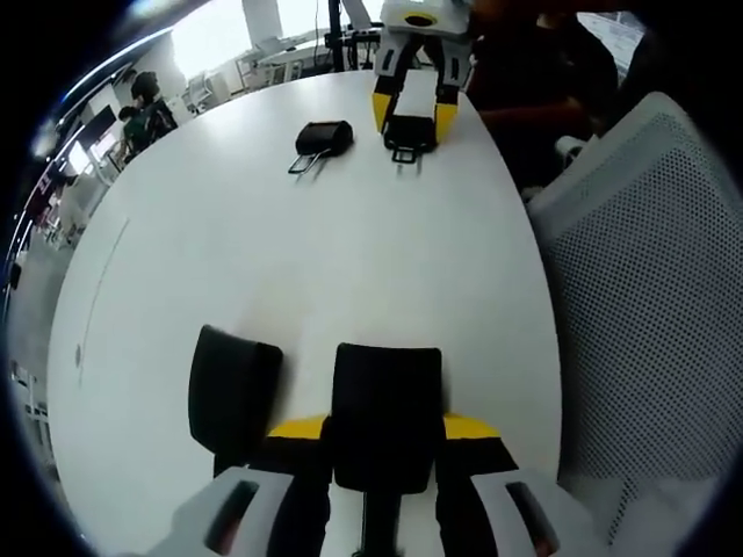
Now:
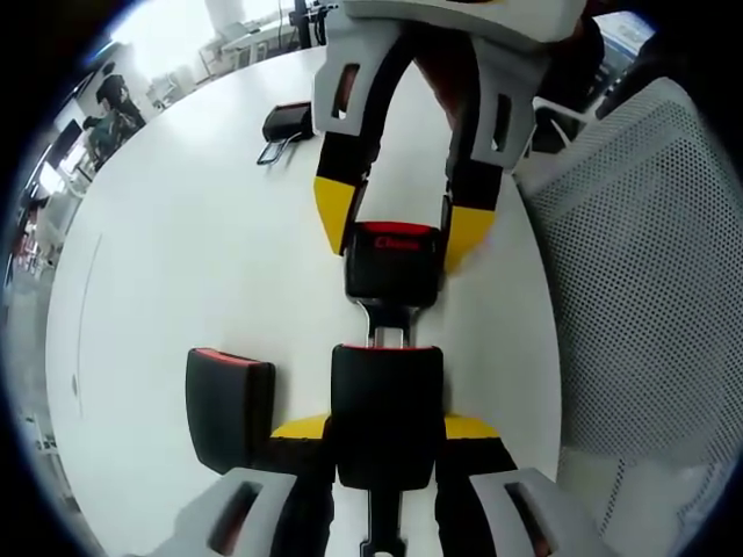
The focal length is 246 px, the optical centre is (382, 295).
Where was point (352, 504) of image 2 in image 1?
[342, 502]
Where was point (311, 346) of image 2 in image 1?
[319, 340]
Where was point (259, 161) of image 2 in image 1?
[290, 170]
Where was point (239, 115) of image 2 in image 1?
[271, 128]
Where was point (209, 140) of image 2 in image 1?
[241, 148]
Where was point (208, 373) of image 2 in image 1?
[216, 348]
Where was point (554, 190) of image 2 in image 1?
[557, 207]
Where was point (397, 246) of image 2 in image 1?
moved
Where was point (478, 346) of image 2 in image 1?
[483, 349]
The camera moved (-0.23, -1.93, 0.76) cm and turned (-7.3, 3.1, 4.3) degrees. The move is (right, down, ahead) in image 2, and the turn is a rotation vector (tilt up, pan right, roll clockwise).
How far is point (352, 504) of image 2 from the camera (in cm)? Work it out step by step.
Match in image 1: (342, 502)
Lens distortion: too large to triangulate
Depth by eye: about 10.8 cm
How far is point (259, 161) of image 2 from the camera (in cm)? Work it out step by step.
Match in image 1: (290, 170)
Lens distortion: too large to triangulate
Depth by eye: about 16.8 cm
